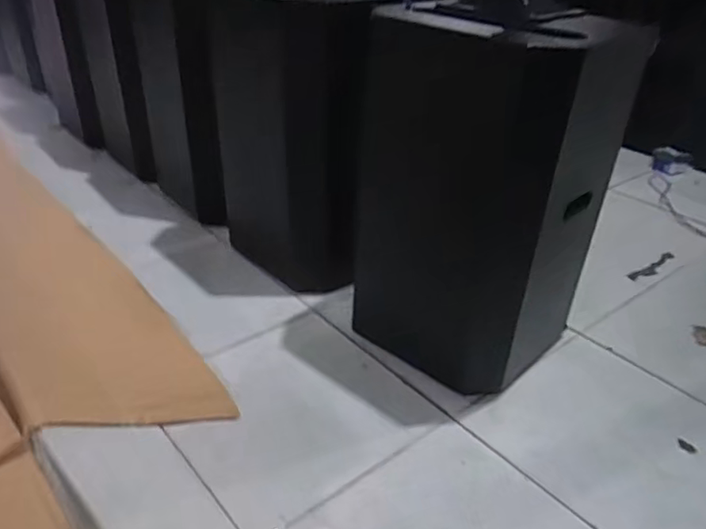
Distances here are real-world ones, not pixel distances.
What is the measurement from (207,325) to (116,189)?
745mm

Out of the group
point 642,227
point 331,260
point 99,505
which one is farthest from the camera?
point 642,227

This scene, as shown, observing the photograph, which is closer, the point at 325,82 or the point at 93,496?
the point at 93,496

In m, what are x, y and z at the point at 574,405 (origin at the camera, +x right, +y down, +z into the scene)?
(0.388, 0.246, 1.018)

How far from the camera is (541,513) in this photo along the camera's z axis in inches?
32.68

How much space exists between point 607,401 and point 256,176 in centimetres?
80.0

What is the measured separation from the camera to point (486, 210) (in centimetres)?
92.8

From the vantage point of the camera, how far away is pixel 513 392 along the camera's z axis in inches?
41.13

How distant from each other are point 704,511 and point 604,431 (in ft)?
0.601

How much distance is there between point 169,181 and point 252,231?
44.8 centimetres

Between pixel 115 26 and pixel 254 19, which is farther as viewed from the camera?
pixel 115 26

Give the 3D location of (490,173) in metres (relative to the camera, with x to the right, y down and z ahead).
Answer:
(0.208, -0.138, 0.903)

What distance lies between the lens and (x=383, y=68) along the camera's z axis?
93.4 centimetres

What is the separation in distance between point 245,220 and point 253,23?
414mm

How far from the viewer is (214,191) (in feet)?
4.600

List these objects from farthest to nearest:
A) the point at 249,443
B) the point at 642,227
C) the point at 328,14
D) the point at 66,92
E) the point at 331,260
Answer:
the point at 66,92
the point at 642,227
the point at 331,260
the point at 328,14
the point at 249,443

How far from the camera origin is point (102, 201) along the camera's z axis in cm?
165.0

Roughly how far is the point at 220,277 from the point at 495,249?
0.648 metres

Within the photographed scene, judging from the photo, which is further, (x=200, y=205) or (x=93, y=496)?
(x=200, y=205)

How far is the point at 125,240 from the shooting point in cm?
146.9

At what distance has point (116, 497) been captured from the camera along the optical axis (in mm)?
818

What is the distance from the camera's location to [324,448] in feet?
3.008

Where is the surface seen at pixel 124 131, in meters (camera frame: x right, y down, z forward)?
(-0.665, -0.385, 1.753)
